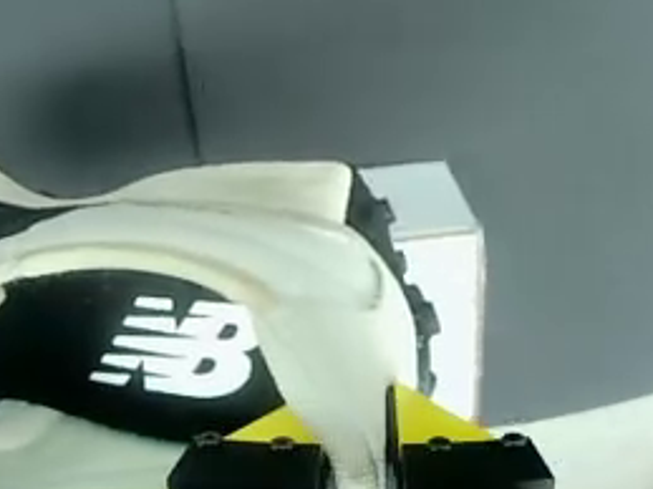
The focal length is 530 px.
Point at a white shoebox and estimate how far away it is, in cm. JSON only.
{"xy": [432, 230], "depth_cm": 29.6}
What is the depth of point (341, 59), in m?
0.353
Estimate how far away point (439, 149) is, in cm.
38.2
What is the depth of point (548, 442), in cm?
166.7
